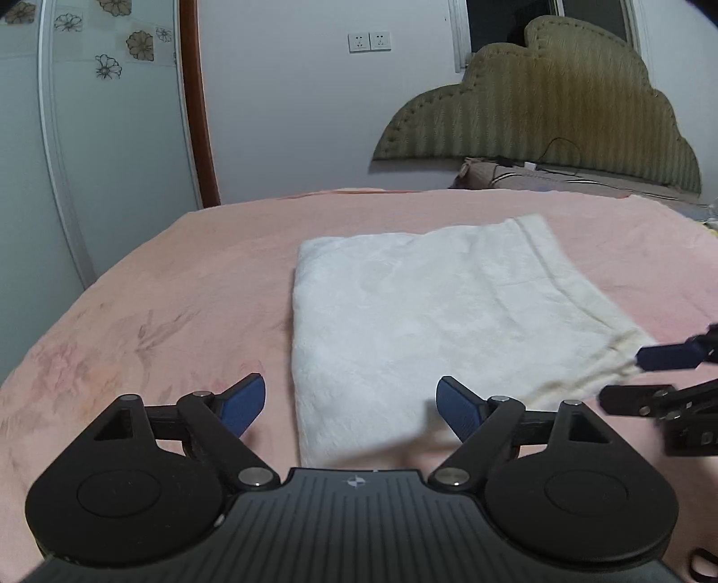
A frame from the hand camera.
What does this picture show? It shows a black gripper in front of a folded white cloth on a bed with a pink cover.
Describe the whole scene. A folded white cloth lies on a pink-covered bed, with a black gripper with dark blue pads in the foreground and part of another black device at the right edge. Behind the bed are a padded olive headboard and a pale wall with outlets. On the left are frosted panels decorated with flowers near the top.
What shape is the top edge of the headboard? Curved and scalloped
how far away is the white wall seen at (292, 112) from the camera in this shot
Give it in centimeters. 135.9 cm
